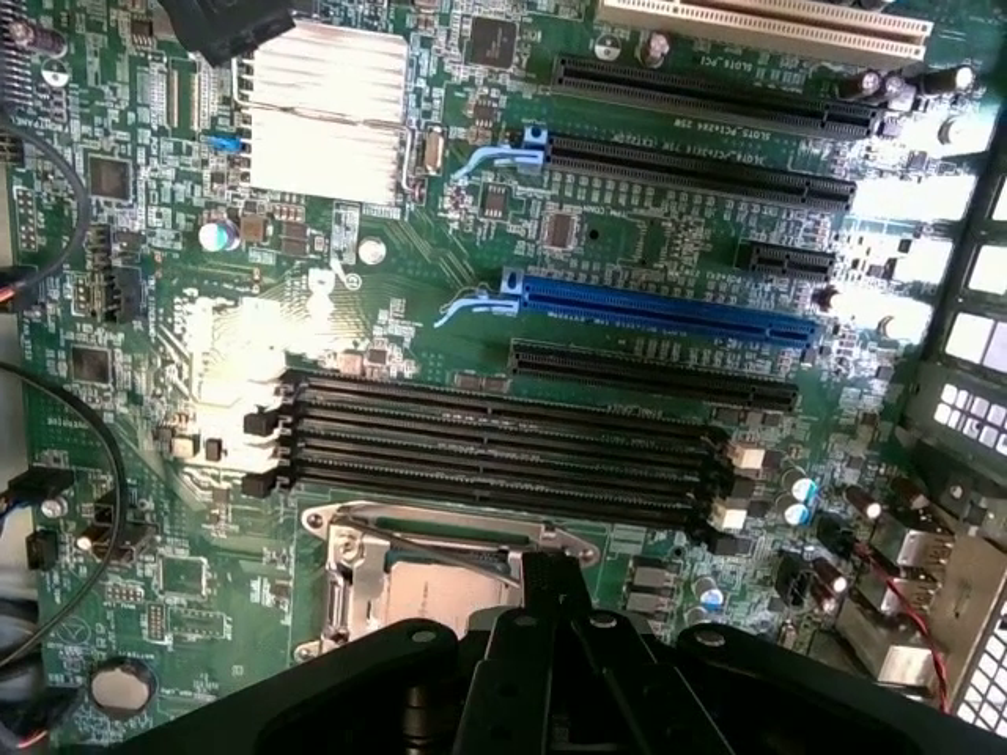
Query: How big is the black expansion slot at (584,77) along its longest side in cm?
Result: 9.2
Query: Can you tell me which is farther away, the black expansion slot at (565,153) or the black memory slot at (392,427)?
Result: black memory slot
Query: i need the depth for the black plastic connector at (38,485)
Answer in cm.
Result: 19.7
